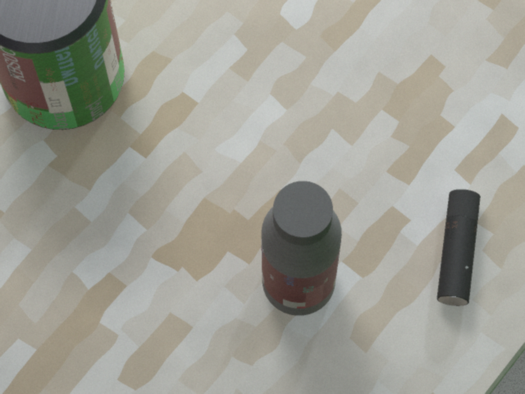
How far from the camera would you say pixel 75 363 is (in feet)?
2.715

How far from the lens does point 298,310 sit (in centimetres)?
82.7

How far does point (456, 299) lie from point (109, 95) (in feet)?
0.768

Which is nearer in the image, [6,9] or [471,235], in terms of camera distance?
[6,9]

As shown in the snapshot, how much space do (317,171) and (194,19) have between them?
0.411 feet

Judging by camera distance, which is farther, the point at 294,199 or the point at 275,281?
the point at 275,281

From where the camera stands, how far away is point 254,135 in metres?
0.877

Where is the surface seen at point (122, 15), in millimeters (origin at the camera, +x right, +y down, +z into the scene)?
(-86, -112, 906)

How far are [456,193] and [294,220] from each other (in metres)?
0.149

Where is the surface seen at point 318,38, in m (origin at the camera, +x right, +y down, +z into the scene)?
(0.034, -0.096, 0.899)

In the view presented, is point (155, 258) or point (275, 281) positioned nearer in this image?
point (275, 281)

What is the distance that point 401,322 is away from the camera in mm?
835

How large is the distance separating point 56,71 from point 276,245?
0.520 feet

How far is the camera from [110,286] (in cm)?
84.3

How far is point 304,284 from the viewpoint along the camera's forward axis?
781mm

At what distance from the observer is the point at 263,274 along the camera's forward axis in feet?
2.663

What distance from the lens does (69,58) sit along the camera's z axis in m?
0.794
